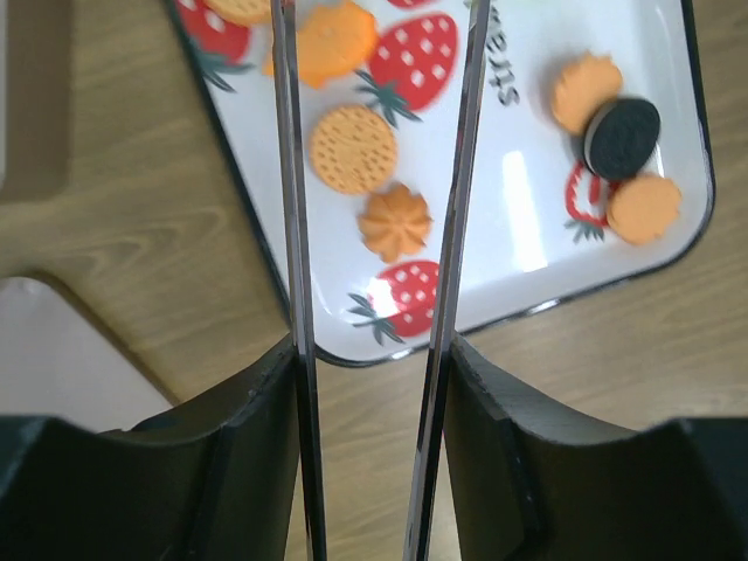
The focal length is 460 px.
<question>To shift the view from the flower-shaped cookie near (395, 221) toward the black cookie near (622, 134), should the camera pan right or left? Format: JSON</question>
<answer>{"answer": "right"}</answer>
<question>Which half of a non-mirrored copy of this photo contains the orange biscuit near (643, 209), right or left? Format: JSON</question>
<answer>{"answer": "right"}</answer>
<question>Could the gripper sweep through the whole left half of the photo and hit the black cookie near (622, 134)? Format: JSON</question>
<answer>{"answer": "no"}</answer>
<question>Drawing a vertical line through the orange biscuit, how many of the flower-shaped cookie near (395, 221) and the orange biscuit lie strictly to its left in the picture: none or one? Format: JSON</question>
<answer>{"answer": "one"}</answer>
